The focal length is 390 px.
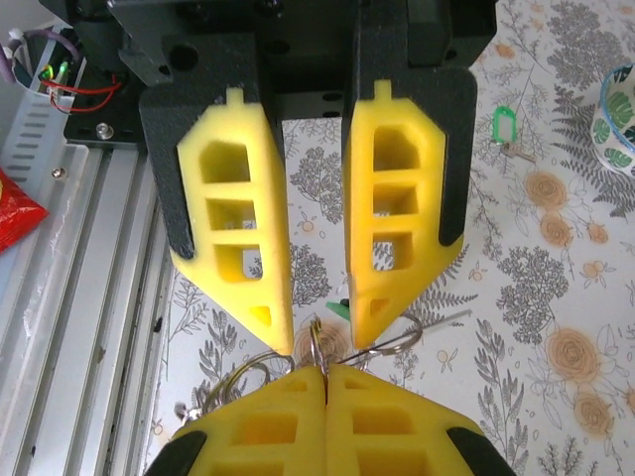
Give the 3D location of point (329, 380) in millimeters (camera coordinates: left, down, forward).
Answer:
(-2, 30, 81)

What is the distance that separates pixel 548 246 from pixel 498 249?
4.6 centimetres

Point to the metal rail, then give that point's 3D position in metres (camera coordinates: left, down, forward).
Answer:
(99, 258), at (0.169, 0.016, 0.294)

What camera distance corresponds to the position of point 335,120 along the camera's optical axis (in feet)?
1.20

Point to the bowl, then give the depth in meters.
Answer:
(617, 104), 0.375 meters

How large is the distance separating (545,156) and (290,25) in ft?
1.19

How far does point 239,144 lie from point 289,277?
0.04 metres

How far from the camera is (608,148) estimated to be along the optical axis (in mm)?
335

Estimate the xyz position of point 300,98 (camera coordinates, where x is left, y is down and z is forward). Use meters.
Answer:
(0.006, -0.043, 0.120)

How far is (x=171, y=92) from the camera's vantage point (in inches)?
3.29

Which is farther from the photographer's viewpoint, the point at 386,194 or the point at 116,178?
the point at 116,178

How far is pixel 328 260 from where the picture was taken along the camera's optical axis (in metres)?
0.31

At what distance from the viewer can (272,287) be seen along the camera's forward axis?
0.09m

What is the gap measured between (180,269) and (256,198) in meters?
0.03

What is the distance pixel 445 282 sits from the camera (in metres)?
0.31

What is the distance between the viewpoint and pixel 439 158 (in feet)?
0.29

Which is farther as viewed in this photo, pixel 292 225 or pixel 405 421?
pixel 292 225

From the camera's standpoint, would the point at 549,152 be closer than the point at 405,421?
No

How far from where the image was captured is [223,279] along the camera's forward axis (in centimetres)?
9.4
